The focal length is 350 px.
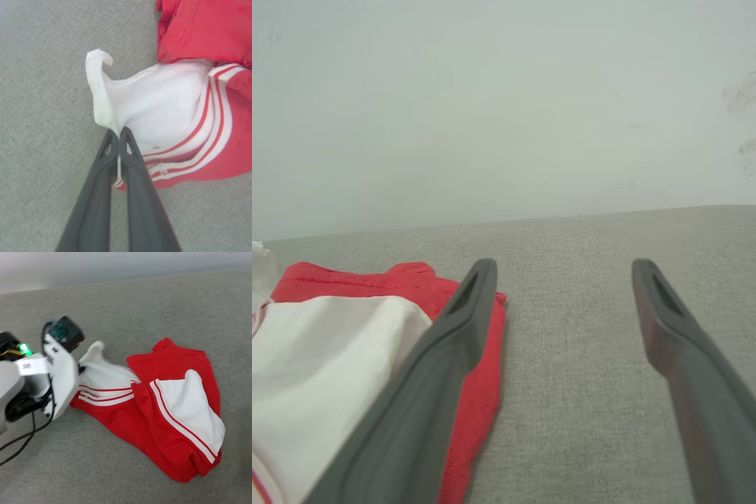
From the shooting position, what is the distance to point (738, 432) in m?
0.055

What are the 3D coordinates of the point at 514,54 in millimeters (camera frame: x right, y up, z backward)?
(15, 305, -523)

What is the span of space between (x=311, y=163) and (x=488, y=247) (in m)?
0.448

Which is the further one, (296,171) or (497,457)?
(296,171)

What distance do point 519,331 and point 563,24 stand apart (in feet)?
1.541

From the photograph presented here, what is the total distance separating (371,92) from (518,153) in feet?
0.832

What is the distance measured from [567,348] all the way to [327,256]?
314mm

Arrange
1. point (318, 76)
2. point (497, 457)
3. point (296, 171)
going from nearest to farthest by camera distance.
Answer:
1. point (497, 457)
2. point (318, 76)
3. point (296, 171)

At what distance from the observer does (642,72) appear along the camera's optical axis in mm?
509

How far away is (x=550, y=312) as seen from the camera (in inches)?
10.73

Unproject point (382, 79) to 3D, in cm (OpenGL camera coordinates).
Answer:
(-19.2, 27.5, -56.7)

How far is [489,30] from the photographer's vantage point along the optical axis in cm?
51.2

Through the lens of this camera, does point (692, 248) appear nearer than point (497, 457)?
No

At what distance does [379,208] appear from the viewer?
2.245ft

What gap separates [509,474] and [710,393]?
0.497 feet

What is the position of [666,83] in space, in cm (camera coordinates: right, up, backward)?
(25.9, 27.2, -51.0)

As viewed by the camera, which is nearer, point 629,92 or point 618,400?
point 618,400

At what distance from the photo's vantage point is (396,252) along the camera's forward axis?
40.6cm

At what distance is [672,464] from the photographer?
16.5 centimetres

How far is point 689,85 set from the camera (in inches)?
19.95

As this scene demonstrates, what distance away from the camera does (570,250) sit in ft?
1.163

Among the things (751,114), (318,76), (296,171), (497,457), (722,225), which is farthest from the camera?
(296,171)

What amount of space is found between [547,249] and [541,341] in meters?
0.133
